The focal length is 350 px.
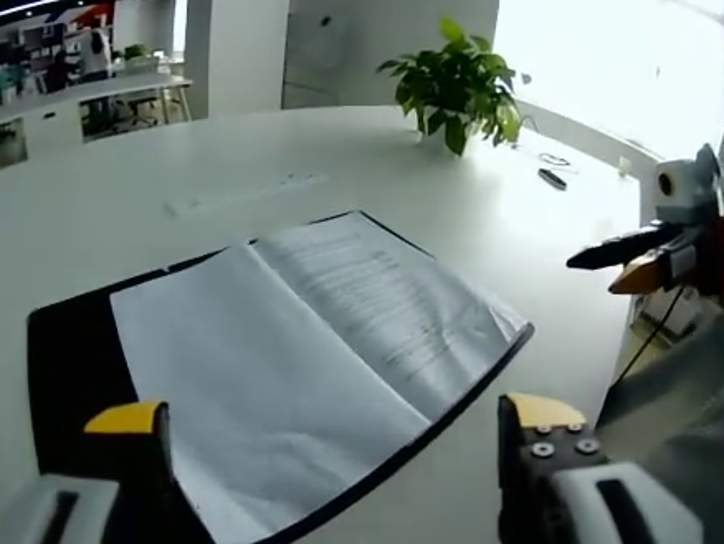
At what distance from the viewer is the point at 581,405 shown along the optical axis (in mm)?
286

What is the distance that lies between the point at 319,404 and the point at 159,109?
4.21 m

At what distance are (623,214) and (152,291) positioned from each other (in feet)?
3.75

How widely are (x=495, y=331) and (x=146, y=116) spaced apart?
436.0 centimetres

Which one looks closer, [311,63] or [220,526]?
[220,526]

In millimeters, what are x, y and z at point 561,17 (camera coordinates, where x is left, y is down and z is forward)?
(-1433, -1692, 1626)

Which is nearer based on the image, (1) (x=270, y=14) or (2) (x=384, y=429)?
(2) (x=384, y=429)

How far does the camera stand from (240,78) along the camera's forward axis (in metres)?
2.44

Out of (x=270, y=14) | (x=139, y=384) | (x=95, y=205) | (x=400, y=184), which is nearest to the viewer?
(x=139, y=384)

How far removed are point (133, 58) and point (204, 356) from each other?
4.80 metres

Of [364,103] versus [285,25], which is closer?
[285,25]

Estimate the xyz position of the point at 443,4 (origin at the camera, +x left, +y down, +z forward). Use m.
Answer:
(-0.698, -2.070, 2.091)

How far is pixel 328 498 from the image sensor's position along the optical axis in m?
0.20

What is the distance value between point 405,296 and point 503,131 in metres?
0.75

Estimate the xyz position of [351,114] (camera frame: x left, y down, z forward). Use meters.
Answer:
(0.033, -0.571, 1.182)

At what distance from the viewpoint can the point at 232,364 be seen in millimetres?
277

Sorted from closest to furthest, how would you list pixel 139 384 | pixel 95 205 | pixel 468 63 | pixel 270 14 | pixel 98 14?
pixel 139 384, pixel 95 205, pixel 468 63, pixel 270 14, pixel 98 14

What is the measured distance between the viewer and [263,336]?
1.008 ft

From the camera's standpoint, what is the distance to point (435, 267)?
432mm

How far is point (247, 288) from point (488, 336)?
0.835ft

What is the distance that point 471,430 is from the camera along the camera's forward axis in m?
0.26

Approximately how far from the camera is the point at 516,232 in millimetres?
576

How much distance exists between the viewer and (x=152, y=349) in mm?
272
